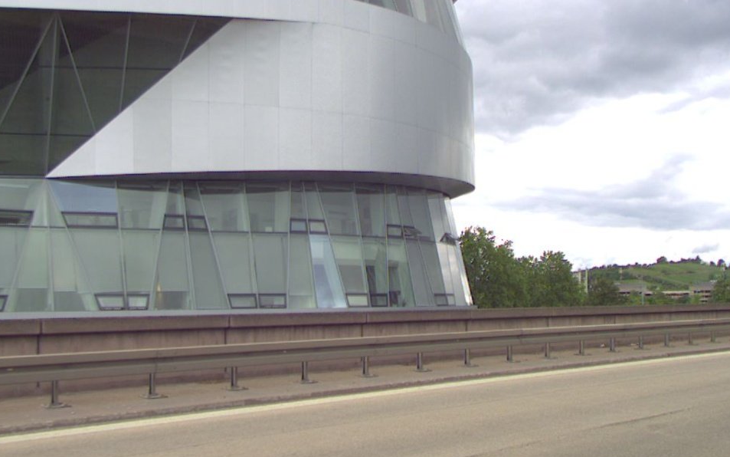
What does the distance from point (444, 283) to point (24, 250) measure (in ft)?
73.7

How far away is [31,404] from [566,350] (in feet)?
38.9

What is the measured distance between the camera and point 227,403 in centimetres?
949

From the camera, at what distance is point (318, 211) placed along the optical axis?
1501 inches

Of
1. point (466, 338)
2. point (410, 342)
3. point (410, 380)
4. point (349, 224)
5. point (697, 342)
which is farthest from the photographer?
point (349, 224)

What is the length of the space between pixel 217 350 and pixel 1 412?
115 inches

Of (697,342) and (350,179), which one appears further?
(350,179)

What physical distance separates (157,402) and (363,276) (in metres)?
29.3

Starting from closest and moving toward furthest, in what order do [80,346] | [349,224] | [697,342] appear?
[80,346] → [697,342] → [349,224]

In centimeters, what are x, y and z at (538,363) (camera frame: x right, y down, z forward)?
(324, 245, 1445)

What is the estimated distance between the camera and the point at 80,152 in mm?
33347

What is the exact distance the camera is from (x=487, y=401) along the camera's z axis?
10.0 m

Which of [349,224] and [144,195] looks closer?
[144,195]

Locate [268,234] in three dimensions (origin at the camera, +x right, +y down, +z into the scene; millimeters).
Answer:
(-4647, 289, 36320)

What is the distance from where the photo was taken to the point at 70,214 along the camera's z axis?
32.8 meters

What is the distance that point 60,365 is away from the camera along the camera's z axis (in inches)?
340

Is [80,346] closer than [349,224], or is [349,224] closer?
[80,346]

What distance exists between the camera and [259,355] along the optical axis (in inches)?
418

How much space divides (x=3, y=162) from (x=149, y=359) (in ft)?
86.1

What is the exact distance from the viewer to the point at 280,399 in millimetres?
10039

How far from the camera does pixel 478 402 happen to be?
9.95 m

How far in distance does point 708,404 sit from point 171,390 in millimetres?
7028

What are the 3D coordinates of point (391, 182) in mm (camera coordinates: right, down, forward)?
(1368, -2392, 41806)
